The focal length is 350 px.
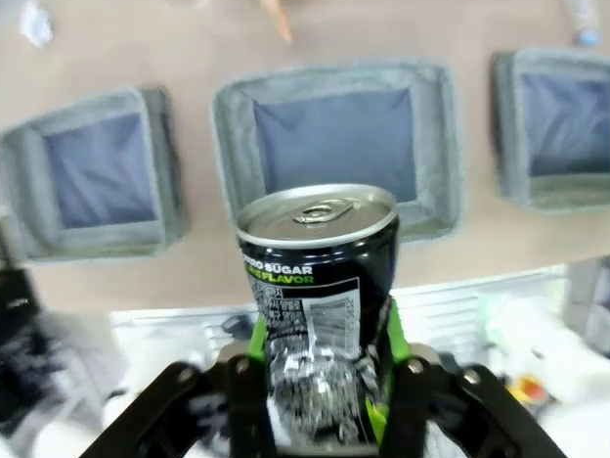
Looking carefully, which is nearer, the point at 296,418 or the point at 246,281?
the point at 296,418

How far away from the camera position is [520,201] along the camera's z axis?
1.324 ft

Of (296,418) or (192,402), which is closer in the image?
(192,402)

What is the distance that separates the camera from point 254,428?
81 millimetres

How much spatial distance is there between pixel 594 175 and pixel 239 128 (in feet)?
1.871

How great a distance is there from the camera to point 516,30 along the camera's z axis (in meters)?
0.397

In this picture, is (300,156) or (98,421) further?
(98,421)

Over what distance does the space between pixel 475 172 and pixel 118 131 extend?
1.702ft

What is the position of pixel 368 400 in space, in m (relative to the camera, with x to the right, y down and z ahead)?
(0.023, 0.064, 0.121)

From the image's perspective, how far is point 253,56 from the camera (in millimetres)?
430

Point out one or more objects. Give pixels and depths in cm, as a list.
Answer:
- dark can [321, 272]: 9.4 cm

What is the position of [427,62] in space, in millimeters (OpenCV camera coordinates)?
(139, -191, 359)

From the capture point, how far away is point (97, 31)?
0.414 meters

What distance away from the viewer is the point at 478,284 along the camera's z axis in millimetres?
672

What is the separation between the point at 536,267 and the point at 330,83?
44.1 centimetres

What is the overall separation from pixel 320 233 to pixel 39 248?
580 mm

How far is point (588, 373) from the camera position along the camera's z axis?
0.422m

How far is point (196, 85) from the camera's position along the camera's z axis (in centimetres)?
44.2
